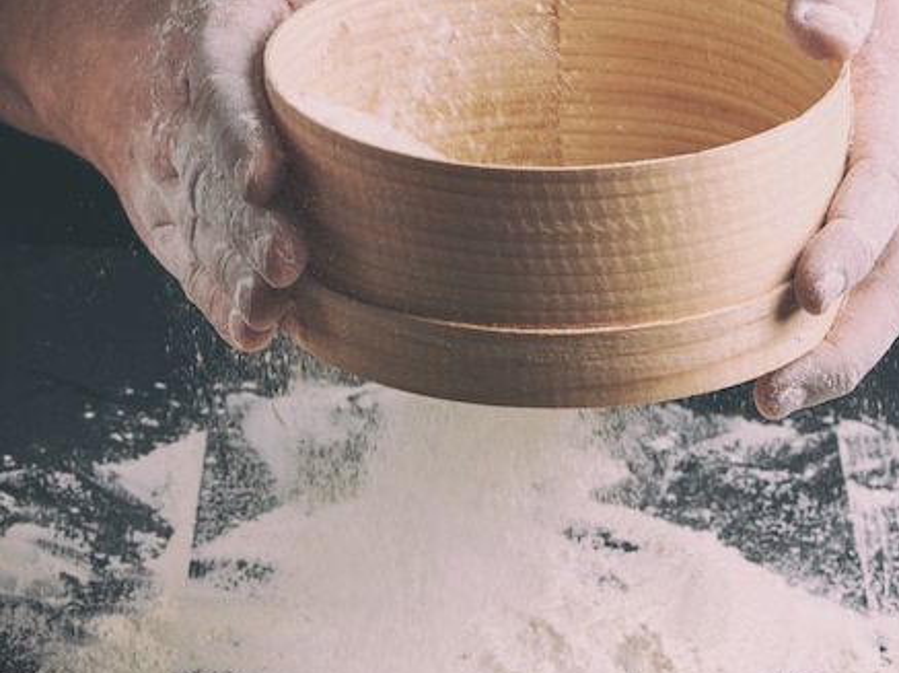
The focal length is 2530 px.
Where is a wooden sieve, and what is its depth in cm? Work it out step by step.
Pixel: (554, 175)
Opposite edges: (291, 167), (834, 188)
Span in pixels = √((834 − 291)² + (188 − 167)²) = 543 px
Physical span ≈ 19.5 cm
Depth = focal length × physical span / span in pixels = 2530 × 19.5 / 543 = 90.9 cm
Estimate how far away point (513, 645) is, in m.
1.137
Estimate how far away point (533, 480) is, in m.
1.259
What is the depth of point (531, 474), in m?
1.263
